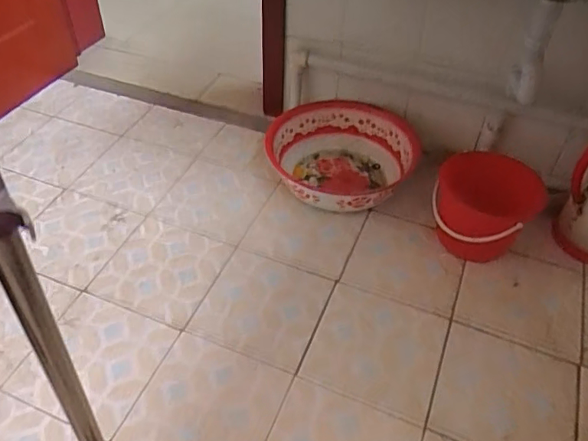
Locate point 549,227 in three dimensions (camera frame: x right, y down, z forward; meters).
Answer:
(0.601, 0.015, 1.273)

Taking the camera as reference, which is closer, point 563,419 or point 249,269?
point 563,419

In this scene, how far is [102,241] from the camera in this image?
1.252 metres

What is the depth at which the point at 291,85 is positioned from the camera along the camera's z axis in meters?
1.633

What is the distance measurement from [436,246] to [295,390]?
19.00 inches

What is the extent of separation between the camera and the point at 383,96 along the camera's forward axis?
1.486 meters

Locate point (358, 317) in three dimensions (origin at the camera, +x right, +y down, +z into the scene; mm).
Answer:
(133, 202, 1111)

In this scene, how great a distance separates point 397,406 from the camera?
0.973m

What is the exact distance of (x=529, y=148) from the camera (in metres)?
1.325

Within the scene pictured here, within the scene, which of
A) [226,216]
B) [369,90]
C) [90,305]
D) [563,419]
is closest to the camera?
[563,419]

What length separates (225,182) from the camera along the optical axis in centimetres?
136.7

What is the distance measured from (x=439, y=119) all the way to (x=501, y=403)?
74.6cm

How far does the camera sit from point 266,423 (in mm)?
933

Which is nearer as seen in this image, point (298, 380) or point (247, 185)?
point (298, 380)

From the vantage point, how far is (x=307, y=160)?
145.2 centimetres

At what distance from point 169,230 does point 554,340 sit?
2.824ft

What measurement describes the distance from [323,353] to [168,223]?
49.3cm

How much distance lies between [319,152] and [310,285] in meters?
0.443

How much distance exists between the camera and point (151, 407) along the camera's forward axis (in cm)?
96.1

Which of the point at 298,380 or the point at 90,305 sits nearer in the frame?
the point at 298,380

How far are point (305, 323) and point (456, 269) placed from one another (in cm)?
37.0

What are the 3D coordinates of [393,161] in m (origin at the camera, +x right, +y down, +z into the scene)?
(0.268, -0.162, 1.440)

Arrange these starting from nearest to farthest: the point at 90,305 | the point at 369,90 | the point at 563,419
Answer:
the point at 563,419 → the point at 90,305 → the point at 369,90
